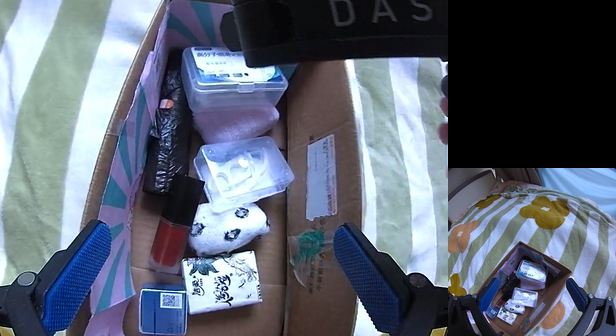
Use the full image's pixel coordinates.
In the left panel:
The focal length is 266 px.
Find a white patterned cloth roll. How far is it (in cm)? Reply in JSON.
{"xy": [228, 229], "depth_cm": 20.8}
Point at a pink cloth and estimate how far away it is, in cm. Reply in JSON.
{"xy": [236, 126], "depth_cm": 24.5}
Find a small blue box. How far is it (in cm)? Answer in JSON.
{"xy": [164, 309], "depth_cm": 16.6}
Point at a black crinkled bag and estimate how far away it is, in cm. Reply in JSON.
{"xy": [170, 139], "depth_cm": 23.1}
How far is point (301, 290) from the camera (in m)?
0.204
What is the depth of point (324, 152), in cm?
21.2
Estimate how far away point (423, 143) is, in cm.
31.9
